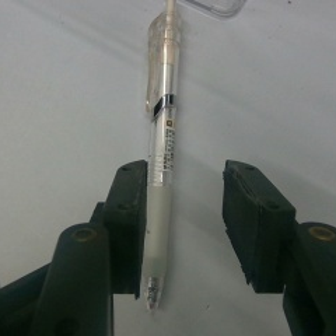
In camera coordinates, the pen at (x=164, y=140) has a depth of 15 cm.
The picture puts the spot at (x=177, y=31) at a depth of 15 cm.
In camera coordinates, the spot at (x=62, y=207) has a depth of 15 cm.
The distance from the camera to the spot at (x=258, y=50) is 15 cm.
